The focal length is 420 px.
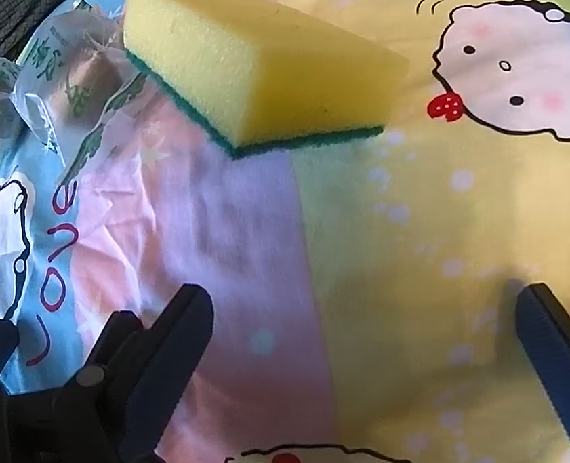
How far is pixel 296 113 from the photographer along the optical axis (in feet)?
0.327

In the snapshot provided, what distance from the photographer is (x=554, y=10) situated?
0.122 metres

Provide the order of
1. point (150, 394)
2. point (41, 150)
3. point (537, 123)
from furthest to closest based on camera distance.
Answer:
point (41, 150) > point (537, 123) > point (150, 394)

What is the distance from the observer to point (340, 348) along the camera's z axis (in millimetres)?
124

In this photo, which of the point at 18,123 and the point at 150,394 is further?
the point at 18,123

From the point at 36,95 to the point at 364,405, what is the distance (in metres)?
0.174

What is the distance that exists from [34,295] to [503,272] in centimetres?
21.5

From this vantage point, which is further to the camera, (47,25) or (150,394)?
(47,25)

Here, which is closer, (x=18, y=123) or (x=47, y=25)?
(x=47, y=25)

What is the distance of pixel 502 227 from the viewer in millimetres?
113

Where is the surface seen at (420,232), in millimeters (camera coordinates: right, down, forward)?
(41, 1, 123)

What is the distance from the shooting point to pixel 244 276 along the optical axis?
0.145m

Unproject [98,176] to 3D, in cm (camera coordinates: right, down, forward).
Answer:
(-9.5, -2.4, 19.4)

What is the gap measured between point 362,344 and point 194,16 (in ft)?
0.344

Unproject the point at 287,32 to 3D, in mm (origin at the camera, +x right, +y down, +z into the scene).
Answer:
(-1, -50, 98)

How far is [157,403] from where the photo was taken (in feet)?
0.280

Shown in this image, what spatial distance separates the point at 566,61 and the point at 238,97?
118 mm

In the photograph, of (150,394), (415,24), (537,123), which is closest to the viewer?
(150,394)

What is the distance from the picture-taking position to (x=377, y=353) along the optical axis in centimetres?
11.9

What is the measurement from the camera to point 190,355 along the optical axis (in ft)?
0.343

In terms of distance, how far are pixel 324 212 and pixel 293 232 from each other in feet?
0.041

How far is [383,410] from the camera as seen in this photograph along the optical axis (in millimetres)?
113

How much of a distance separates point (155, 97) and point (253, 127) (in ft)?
0.406
